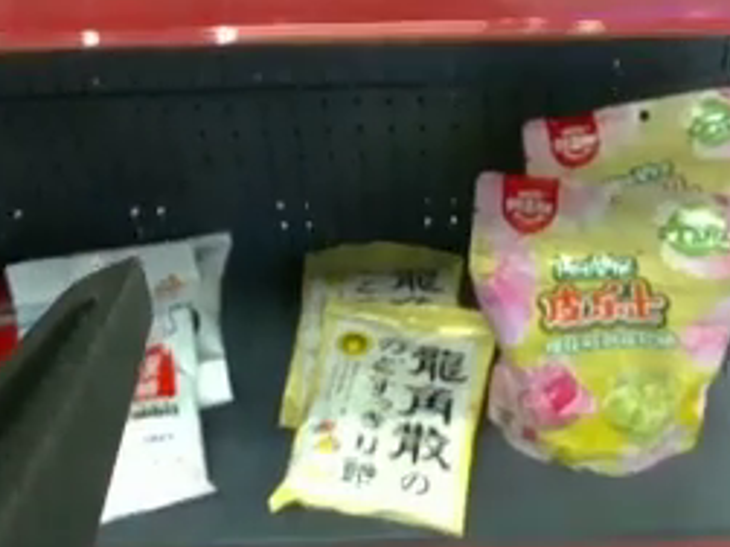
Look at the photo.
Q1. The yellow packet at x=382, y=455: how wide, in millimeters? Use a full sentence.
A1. The breadth of the yellow packet at x=382, y=455 is about 117 millimeters.

